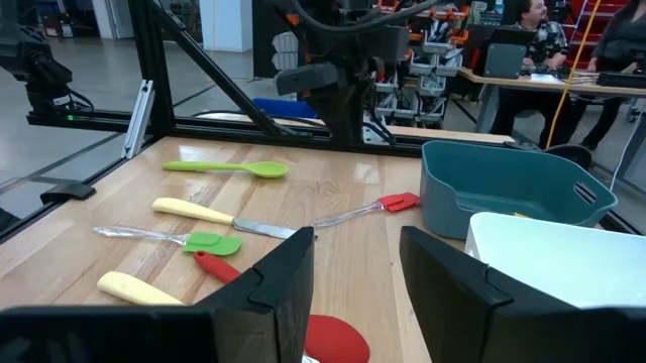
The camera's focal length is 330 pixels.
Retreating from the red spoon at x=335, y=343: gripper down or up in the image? Up
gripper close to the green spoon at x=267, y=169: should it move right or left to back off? Right
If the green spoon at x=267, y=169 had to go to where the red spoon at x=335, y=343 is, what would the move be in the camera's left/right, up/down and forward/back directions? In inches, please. 3.9in right, then 6.0in down, then 9.7in back
